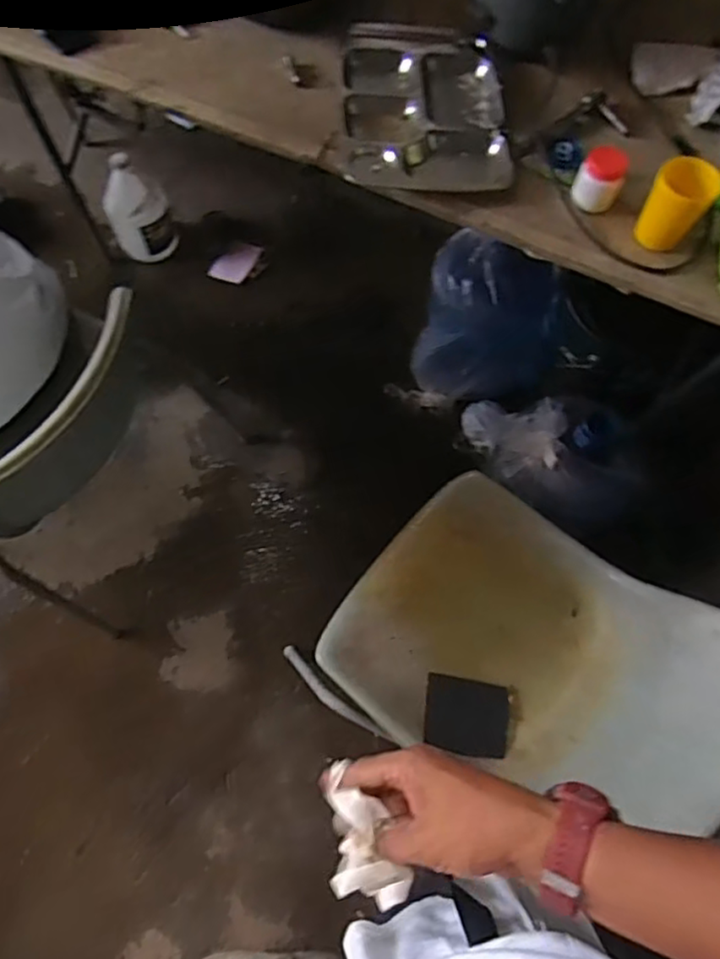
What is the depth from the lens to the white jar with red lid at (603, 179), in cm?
90.6
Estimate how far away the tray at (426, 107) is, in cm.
97.7
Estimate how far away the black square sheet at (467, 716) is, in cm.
107.1
